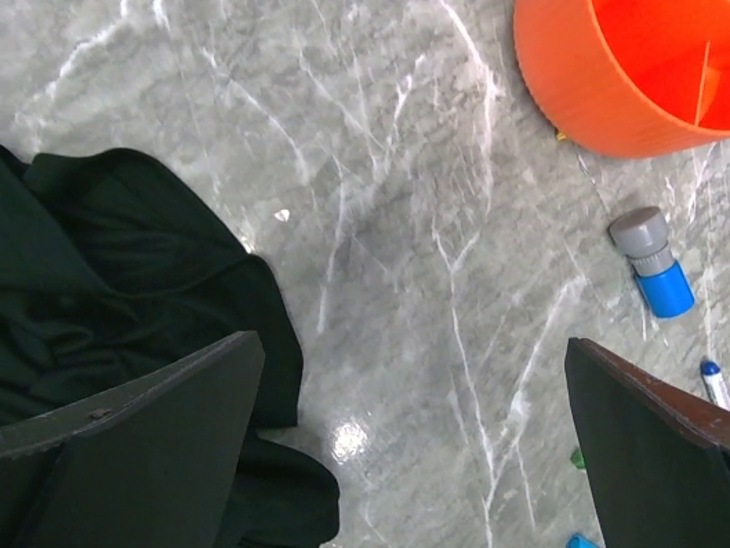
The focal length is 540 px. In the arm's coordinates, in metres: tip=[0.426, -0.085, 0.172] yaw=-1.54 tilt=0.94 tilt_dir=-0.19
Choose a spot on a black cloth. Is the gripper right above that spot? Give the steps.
Black cloth: at (120, 276)
Where the gripper would land: (341, 320)
Error right in the picture ≈ -0.103 m
Error up in the picture ≈ 0.021 m
Picture right, in the arm's axes = (cos(yaw), sin(yaw)) = (cos(-1.54), sin(-1.54)) = (0.031, -1.000)
Picture up, in the arm's axes = (-sin(yaw), cos(yaw)) = (1.000, 0.031)
Move = error right × picture right + error up × picture up = -0.103 × (0.031, -1.000) + 0.021 × (1.000, 0.031) = (0.018, 0.104) m
Goal = tip + move = (0.426, -0.085) + (0.018, 0.104) = (0.444, 0.019) m
Length of the move = √(0.018² + 0.104²) = 0.106 m
Lined up (within 0.02 m)? 0.106 ≥ 0.02, so no
